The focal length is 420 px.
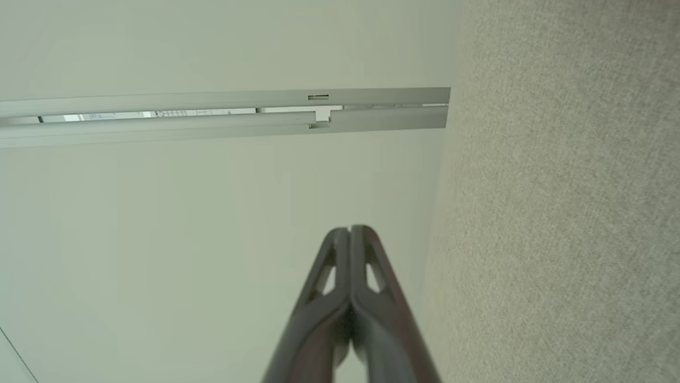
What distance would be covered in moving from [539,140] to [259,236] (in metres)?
0.604

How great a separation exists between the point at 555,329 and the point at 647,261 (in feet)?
0.245

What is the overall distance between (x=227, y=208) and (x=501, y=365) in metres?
0.552

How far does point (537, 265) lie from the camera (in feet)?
0.761

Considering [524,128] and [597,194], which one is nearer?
[597,194]

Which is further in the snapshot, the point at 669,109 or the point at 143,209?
the point at 143,209

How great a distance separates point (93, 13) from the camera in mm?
568

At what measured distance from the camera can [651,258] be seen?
0.156 metres

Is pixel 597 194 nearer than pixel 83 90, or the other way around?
pixel 597 194

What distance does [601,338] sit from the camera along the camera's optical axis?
0.183 meters

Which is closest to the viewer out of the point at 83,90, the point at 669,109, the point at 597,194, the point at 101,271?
the point at 669,109

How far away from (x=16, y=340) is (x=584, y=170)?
1.120 meters

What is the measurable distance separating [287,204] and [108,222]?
0.321 m

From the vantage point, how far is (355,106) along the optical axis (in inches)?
25.56

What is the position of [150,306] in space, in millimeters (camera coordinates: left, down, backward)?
(386, 234, -844)

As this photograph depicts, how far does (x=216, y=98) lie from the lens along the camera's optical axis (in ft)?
2.084

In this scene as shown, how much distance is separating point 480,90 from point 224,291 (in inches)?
26.83

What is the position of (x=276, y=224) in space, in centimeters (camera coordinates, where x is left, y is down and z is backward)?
(11.4, 6.0, -75.2)

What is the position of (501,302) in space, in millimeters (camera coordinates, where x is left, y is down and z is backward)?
(-106, 73, -276)

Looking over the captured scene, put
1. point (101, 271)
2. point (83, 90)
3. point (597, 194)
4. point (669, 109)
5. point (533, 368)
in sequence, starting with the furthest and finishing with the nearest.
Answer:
point (101, 271) → point (83, 90) → point (533, 368) → point (597, 194) → point (669, 109)

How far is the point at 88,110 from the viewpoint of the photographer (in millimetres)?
638

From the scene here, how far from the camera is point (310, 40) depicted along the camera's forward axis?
0.598 meters

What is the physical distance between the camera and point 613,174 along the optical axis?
0.569 ft
